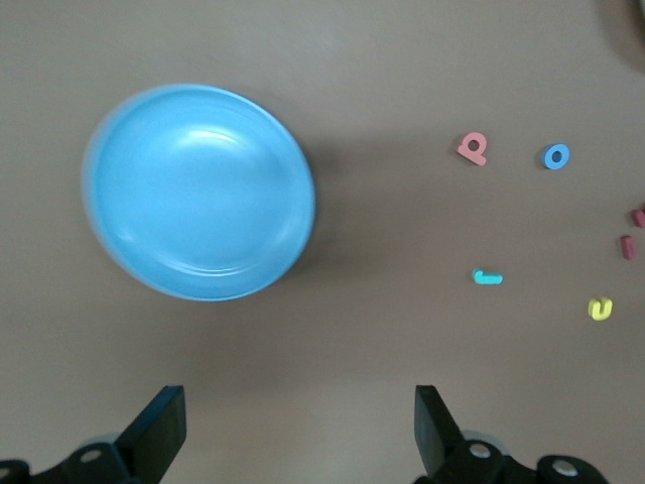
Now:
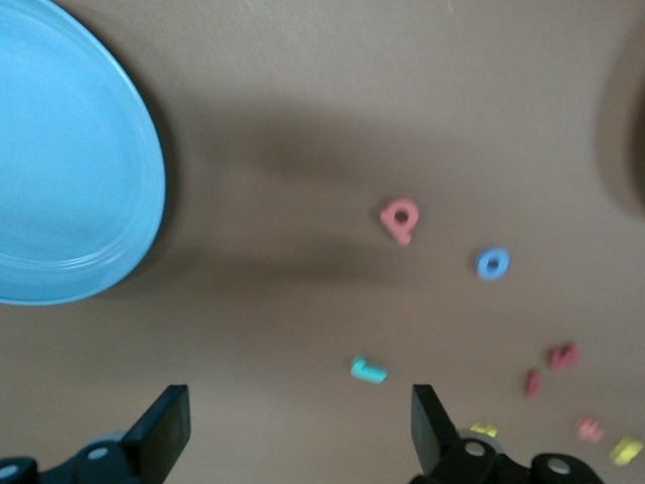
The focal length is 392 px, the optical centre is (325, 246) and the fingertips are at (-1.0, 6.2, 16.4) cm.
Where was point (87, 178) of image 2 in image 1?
[260, 198]
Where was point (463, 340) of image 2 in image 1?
[554, 227]
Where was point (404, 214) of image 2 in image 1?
[475, 143]
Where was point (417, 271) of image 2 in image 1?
[499, 183]
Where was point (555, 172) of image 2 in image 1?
[581, 67]
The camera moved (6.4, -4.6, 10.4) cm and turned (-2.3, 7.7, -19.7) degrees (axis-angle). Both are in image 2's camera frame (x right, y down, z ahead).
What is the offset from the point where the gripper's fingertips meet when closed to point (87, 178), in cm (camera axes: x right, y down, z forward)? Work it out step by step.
Match in image 1: (260, 198)
Lens distortion: small
Corrected for the turn = (260, 198) rotated by (2.3, -7.7, 19.7) degrees = (228, 152)
Parallax in x = 228 - 87 = 141 px
Pixels from centre = 228 - 325 = -97 px
Depth = (focal length * move right - pixels from centre * move ahead) / parallax = (392 * 6.4 - (-97) * 10.4) / 141 = (2508.8 - (-1008.8)) / 141 = 3517.6 / 141 = 24.9 cm
Right of the camera: about -15.3 cm
Down from the camera: about -4.3 cm
Offset = (right, down, depth) - fingertips = (-15.3, -4.3, 24.9) - (-1.0, 6.2, 16.4) = (-14.3, -10.5, 8.5) cm
Would the fingertips close on that exact spot? no
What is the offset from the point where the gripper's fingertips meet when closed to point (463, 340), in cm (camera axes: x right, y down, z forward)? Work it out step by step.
Match in image 1: (554, 227)
Lens distortion: small
Corrected for the turn = (554, 227) rotated by (2.3, -7.7, 19.7) degrees = (485, 278)
Parallax in y = 278 - 340 = -62 px
Pixels from centre = 278 - 246 = 32 px
Depth = (focal length * move down - pixels from centre * move ahead) / parallax = (392 * (-4.6) - 32 * 10.4) / (-62) = (-1803.2 - 332.8) / (-62) = -2136 / (-62) = 34.5 cm
Right of the camera = (x - centre x) * depth / focal length = (463 - 325) * 34.5 / 392 = 12.1 cm
Down from the camera = (y - centre y) * depth / focal length = (340 - 246) * 34.5 / 392 = 8.3 cm
Offset = (right, down, depth) - fingertips = (12.1, 8.3, 34.5) - (-1.0, 6.2, 16.4) = (13.1, 2.1, 18.1) cm
Would the fingertips close on that exact spot? no
